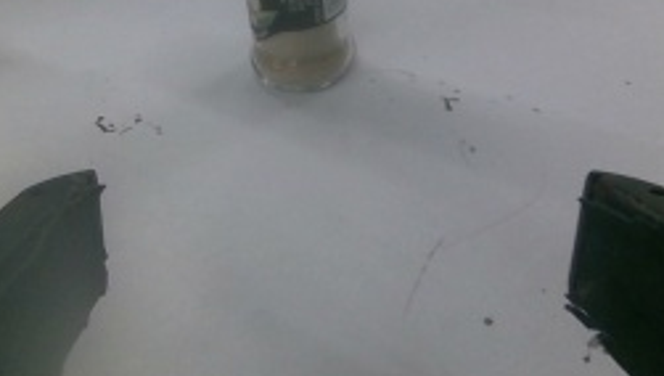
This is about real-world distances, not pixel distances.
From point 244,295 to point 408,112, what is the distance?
9.0cm

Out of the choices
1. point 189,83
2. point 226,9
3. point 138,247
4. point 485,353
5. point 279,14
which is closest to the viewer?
point 485,353

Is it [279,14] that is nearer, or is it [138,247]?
[138,247]

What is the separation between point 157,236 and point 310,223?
0.048m

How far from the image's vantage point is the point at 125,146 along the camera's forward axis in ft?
0.674

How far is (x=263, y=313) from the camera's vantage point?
15.6cm

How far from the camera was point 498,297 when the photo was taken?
15.5 centimetres

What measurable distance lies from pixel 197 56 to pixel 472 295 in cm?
15.4

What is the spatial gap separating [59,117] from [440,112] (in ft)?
0.485

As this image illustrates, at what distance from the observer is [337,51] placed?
213 mm

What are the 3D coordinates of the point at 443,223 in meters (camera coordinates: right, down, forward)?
(0.032, 0.010, 0.172)

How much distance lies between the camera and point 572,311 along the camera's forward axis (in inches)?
5.91

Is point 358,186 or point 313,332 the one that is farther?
point 358,186

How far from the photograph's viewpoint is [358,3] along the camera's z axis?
261 mm

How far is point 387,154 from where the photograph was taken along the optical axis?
193 millimetres

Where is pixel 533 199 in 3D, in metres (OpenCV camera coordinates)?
(0.059, 0.003, 0.176)

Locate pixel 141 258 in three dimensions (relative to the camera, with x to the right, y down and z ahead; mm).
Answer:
(-58, 21, 171)

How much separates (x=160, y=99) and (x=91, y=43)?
0.211 feet

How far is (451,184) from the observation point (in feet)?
0.600

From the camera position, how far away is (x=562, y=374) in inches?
5.52

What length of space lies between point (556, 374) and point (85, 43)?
23.3 cm

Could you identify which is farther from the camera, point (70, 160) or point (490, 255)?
point (70, 160)

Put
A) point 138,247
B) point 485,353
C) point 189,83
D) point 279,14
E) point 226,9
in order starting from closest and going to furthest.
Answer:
point 485,353, point 138,247, point 279,14, point 189,83, point 226,9
